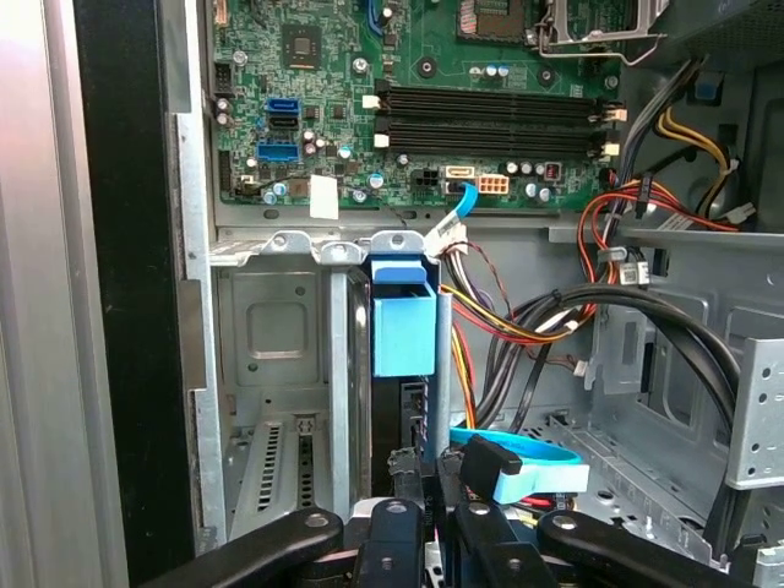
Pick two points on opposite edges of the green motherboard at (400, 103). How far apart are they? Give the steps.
Physical size ≈ 22.8 cm
Opposite edges: (214, 101), (600, 106)
Size in the image = √((600 − 214)² + (106 − 101)²) = 386 px
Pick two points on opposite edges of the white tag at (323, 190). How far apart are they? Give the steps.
Physical size ≈ 2.1 cm
Opposite edges: (323, 176), (324, 218)
Size in the image = √((324 − 323)² + (218 − 176)²) = 42 px
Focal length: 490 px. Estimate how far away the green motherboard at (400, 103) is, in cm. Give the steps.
Distance = focal length × physical size / size in the image = 490 × 22.8 / 386 = 28.9 cm
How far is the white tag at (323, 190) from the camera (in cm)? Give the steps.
Distance = focal length × physical size / size in the image = 490 × 2.1 / 42 = 24.5 cm
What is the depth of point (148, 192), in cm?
12.4
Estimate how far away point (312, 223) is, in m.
0.290
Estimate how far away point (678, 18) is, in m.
0.266
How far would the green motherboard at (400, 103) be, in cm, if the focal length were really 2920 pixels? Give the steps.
Distance = focal length × physical size / size in the image = 2920 × 22.8 / 386 = 172.5 cm
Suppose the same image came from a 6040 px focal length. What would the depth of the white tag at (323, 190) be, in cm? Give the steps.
Distance = focal length × physical size / size in the image = 6040 × 2.1 / 42 = 302.0 cm
